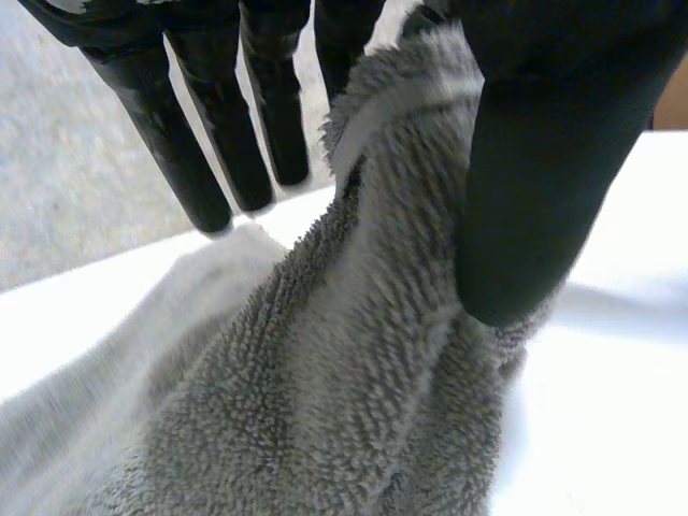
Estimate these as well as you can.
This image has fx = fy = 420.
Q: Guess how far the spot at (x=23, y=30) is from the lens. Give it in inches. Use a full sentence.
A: The distance between the lens and the spot at (x=23, y=30) is 22in.
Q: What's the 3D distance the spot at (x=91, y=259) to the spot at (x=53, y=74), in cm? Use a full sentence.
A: The spot at (x=91, y=259) and the spot at (x=53, y=74) are 27cm apart.
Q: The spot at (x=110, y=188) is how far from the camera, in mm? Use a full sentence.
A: The distance from the camera to the spot at (x=110, y=188) is 649mm.
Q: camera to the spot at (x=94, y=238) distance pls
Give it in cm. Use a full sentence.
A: In this image, the depth of the spot at (x=94, y=238) is roughly 66cm.
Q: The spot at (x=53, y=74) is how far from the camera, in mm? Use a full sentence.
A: The estimated depth of the spot at (x=53, y=74) from the camera is 584mm.
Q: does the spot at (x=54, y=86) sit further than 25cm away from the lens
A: Yes
